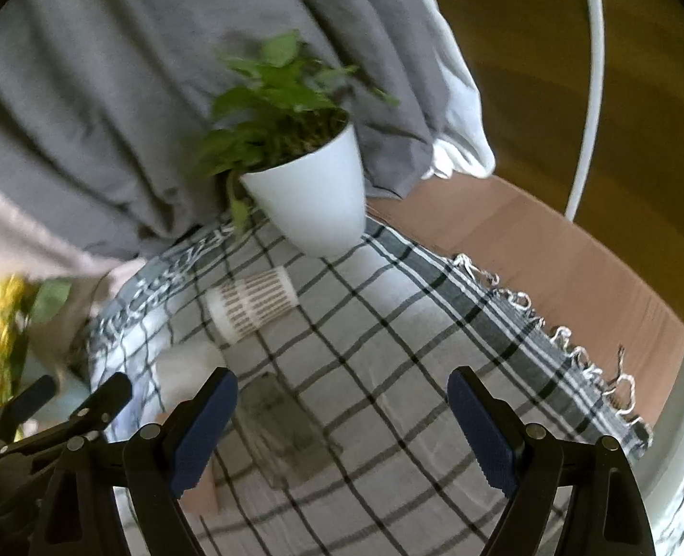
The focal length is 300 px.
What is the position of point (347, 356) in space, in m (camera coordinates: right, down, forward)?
(0.006, 0.081, 0.296)

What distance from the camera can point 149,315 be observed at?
41.9cm

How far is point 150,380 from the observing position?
34.4 centimetres

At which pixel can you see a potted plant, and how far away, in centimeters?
(308, 195), 29.8 centimeters

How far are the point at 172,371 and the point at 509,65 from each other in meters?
0.54

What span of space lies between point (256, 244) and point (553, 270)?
0.42 metres

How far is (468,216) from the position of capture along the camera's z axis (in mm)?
373

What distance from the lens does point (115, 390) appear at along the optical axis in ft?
0.36

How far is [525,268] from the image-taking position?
30.0 centimetres

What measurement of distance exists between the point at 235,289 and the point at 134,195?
0.25 meters

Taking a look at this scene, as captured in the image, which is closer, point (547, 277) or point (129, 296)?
point (547, 277)

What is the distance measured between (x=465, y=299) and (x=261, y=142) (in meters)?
0.27

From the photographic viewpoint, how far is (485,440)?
7.2 cm

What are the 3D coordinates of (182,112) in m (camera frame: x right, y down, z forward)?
(-0.215, -0.226, 0.311)

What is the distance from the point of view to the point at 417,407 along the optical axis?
0.24 m

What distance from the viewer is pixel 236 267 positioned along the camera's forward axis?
0.42 meters

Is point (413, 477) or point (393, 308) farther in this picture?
point (393, 308)

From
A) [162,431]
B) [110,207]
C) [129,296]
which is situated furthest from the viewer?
[129,296]
